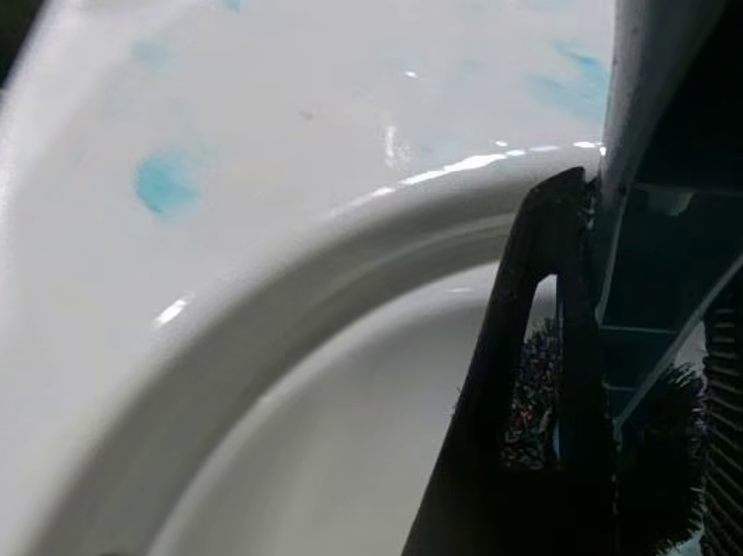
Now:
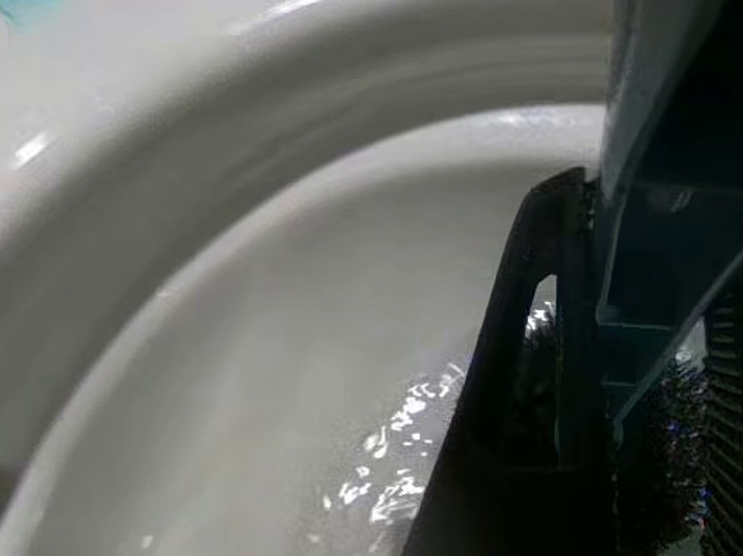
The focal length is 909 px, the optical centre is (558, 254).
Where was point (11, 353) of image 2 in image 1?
[147, 464]
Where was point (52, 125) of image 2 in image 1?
[189, 293]
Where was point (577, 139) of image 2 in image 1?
hidden
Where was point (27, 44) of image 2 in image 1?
[170, 230]
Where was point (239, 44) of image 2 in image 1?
[327, 223]
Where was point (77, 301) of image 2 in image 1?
[196, 421]
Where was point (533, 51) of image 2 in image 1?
hidden
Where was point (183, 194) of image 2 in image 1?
[278, 333]
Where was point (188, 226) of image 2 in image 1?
[281, 357]
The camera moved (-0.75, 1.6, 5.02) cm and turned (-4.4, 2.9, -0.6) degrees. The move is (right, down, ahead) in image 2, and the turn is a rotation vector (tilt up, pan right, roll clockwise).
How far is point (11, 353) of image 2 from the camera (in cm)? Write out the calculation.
In image 1: (147, 464)
Lens distortion: small
With the camera's turn undone = (147, 464) rotated by (4.4, -2.9, 0.6) degrees = (95, 391)
Shift in x = 95 - 11 = 84 px
Pixels from centre = 95 - 558 = -463 px
Depth = (focal length * move right - pixels from centre * move ahead) / shift = (909 * (-0.75) - (-463) * 5.02) / 84 = (-681.75 - (-2324.26)) / 84 = 1642.51 / 84 = 19.6 cm
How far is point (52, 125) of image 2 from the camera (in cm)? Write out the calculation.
In image 1: (189, 293)
Lens distortion: small
With the camera's turn undone = (189, 293) rotated by (4.4, -2.9, 0.6) degrees = (134, 219)
Shift in y = 219 - 125 = 94 px
Pixels from centre = 219 - 254 = -35 px
Depth = (focal length * move down - pixels from centre * move ahead) / shift = (909 * 1.6 - (-35) * 5.02) / 94 = (1454.4 - (-175.7)) / 94 = 1630.1 / 94 = 17.3 cm
